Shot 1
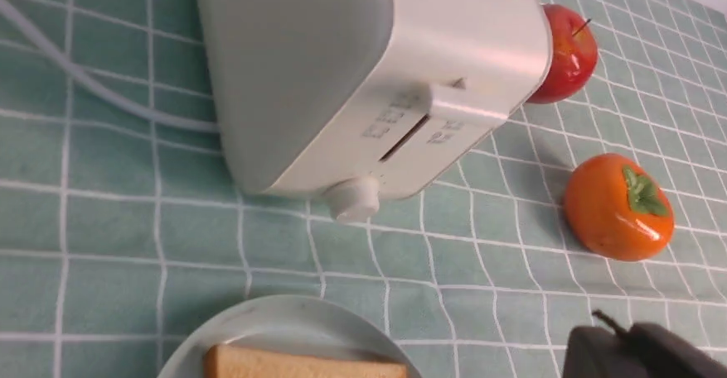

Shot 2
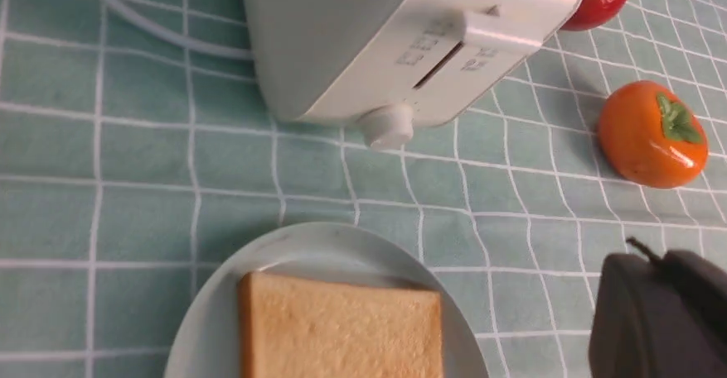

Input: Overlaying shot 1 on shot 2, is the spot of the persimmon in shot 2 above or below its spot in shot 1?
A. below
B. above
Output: B
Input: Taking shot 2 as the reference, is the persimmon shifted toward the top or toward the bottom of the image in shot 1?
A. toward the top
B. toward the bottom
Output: B
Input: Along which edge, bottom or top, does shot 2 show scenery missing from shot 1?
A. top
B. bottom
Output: B
